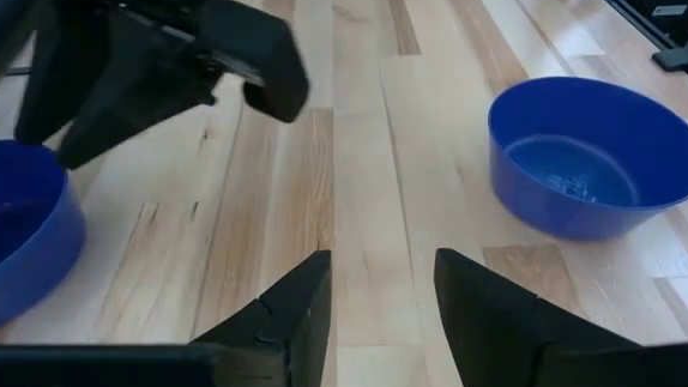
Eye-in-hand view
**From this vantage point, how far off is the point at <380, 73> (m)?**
Roughly 0.377 m.

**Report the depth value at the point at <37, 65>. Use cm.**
Its depth is about 19.6 cm.

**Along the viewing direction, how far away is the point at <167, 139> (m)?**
Around 0.323 m.

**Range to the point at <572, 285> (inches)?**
8.8 in.

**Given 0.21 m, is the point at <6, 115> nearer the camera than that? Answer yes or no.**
No.

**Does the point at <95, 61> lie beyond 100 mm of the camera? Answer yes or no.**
Yes.

